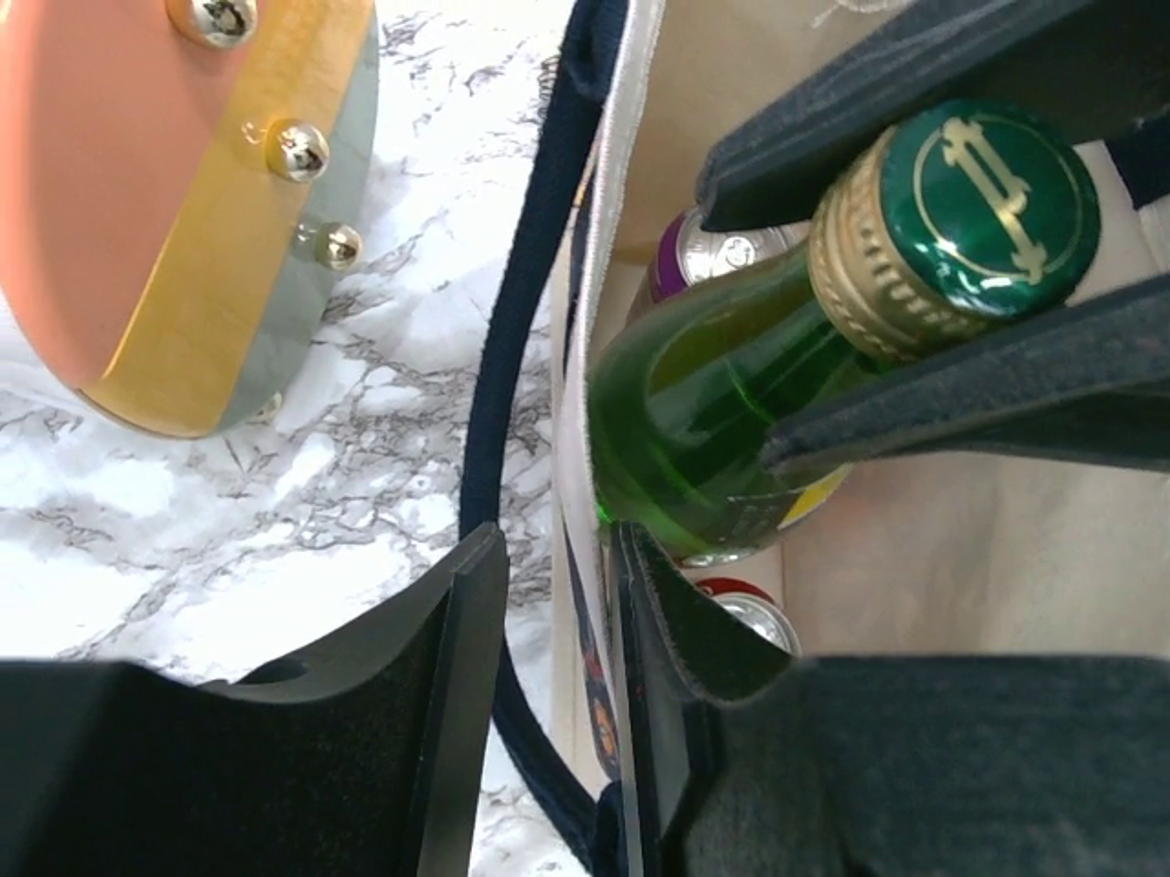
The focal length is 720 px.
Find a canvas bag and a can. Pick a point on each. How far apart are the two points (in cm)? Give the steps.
Canvas bag: pixel (944, 552), depth ≈ 30.6 cm
Can: pixel (741, 592), depth ≈ 28.8 cm
Gap in the image plane ≈ 9.2 cm
Depth gap = 30.6 − 28.8 = 1.8 cm
Distance = √(gap in the image plane² + depth gap²) = √(9.2² + 1.8²) = 9.4 cm
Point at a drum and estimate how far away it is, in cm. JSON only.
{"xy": [189, 137], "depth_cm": 21.5}
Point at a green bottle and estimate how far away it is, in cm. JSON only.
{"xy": [960, 229], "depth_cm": 7.7}
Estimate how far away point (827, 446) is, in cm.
8.4
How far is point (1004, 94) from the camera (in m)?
0.086
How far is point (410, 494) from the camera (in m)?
0.388
